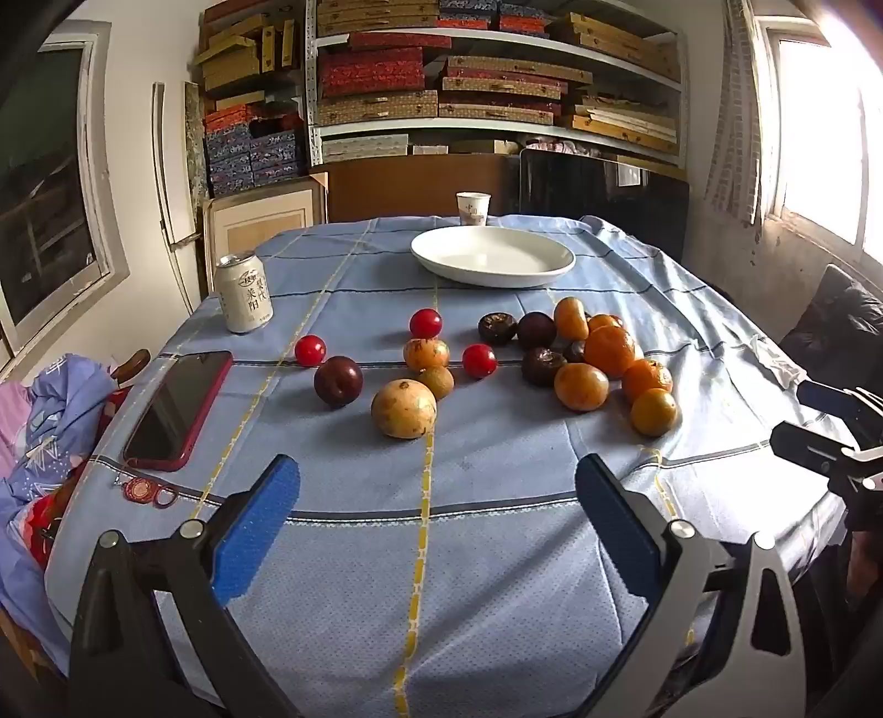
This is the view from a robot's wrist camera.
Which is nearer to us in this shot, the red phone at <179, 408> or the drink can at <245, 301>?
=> The red phone is nearer the lens.
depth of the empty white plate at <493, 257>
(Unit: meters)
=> Approximately 0.547m.
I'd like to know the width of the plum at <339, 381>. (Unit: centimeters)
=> That'd be about 3.9cm.
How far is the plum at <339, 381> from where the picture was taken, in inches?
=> Its depth is about 10.0in.
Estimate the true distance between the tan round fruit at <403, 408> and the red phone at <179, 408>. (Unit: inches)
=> Close to 8.6in.
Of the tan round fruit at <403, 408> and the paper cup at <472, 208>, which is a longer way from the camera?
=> The paper cup is further.
